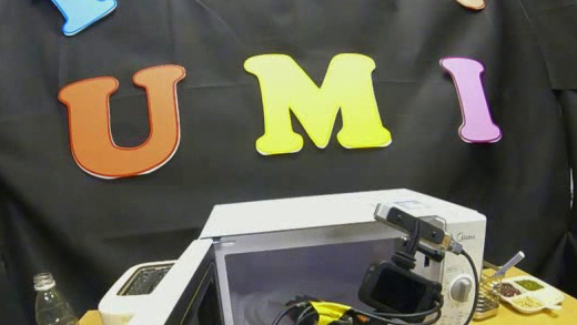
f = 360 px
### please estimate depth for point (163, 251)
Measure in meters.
0.730 m

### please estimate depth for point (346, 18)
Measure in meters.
0.886 m

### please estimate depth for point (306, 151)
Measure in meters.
0.835 m

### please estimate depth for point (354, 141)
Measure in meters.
0.857 m

